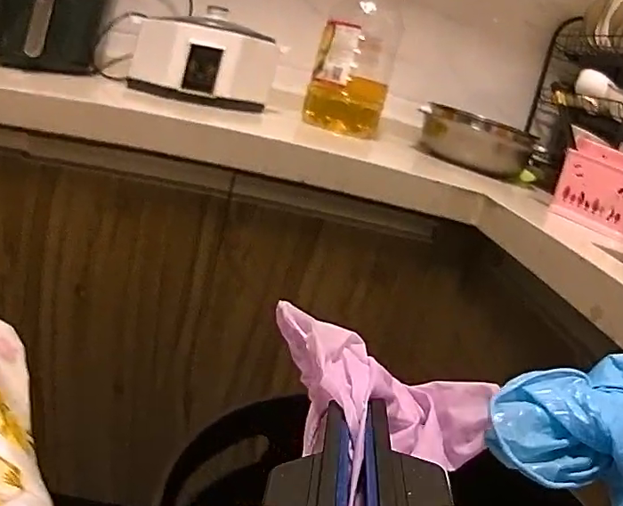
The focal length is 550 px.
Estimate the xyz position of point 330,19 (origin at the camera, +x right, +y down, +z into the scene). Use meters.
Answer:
(0.031, -0.458, 0.993)

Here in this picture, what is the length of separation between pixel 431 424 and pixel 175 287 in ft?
2.12

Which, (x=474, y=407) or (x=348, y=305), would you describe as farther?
(x=348, y=305)

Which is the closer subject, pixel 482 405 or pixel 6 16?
pixel 482 405

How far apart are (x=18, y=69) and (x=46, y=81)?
0.595 feet

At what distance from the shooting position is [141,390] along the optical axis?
2.607ft

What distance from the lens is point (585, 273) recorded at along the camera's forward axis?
0.47 metres

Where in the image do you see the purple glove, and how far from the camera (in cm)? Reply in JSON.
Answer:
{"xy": [364, 394], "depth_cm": 12.2}

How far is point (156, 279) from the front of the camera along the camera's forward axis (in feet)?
2.42

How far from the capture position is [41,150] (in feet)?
2.16

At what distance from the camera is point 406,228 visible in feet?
2.48

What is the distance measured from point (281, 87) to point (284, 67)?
48mm

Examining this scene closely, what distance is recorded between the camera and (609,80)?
99.7cm

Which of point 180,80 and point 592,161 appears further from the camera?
point 180,80

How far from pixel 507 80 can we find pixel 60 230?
107.8 centimetres

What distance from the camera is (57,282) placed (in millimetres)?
720

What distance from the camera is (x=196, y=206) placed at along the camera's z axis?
2.337ft

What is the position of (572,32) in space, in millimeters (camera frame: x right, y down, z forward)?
(639, -564, 1166)
